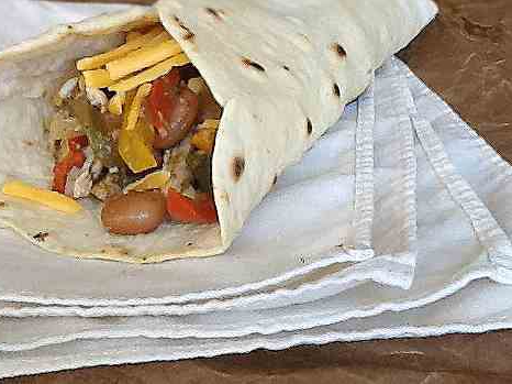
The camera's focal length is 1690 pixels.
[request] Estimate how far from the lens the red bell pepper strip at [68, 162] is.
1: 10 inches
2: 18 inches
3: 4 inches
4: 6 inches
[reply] 2: 18 inches
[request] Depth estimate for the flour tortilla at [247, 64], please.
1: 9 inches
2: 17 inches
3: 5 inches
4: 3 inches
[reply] 2: 17 inches
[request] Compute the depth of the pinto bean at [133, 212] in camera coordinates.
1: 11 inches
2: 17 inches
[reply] 2: 17 inches
